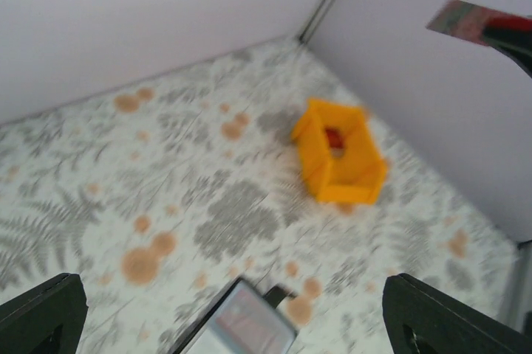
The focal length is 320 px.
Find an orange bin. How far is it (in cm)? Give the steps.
Position in the image: (350, 177)
Edge pixels: (325, 101), (352, 202)
Span in the image = √((352 - 325)² + (202 - 101)²) = 105 px
True span ≈ 18.6 cm
Distance from the camera = focal length · true span / span in the image = 320 · 18.6 / 105 = 56.7 cm
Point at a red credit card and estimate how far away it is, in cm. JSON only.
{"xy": [461, 20], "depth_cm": 23.1}
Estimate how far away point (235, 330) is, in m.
0.376
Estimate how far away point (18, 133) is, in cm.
42.5
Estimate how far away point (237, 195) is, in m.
0.496
